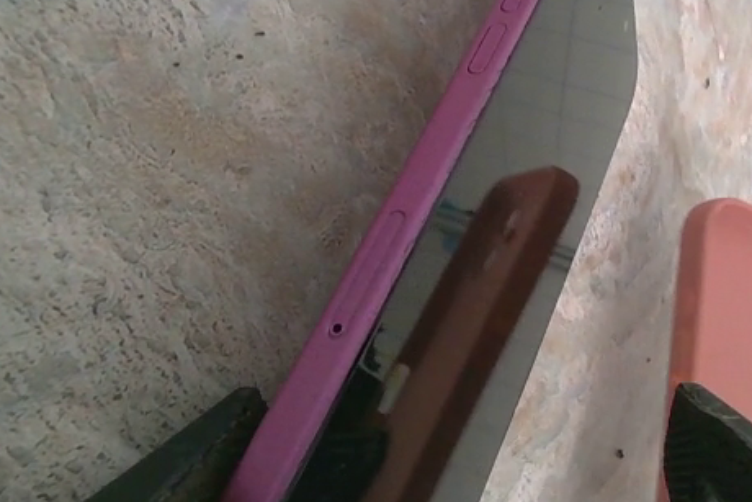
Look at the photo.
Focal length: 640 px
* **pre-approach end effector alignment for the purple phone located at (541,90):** right: 14 millimeters; up: 37 millimeters
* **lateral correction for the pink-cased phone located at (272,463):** left: 22 millimeters
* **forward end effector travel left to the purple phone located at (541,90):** 44 millimeters
